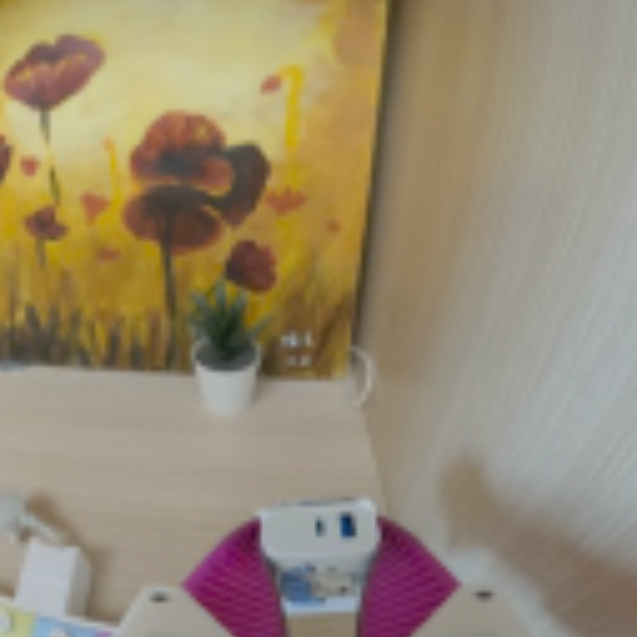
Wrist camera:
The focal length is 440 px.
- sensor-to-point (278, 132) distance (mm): 358
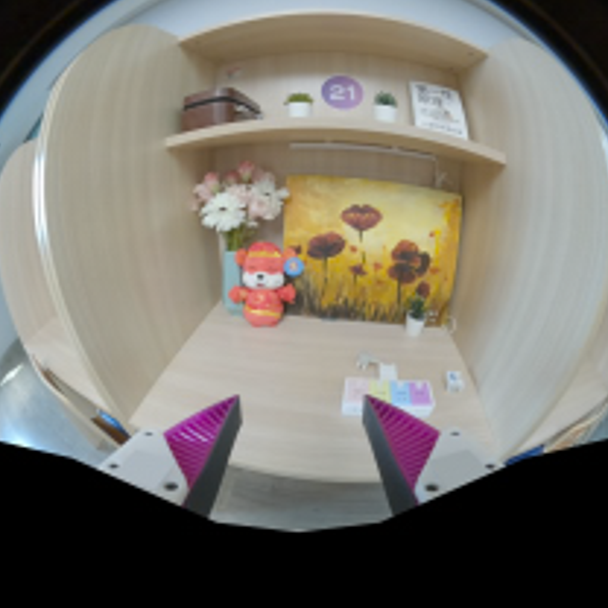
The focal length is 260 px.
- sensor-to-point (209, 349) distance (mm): 680
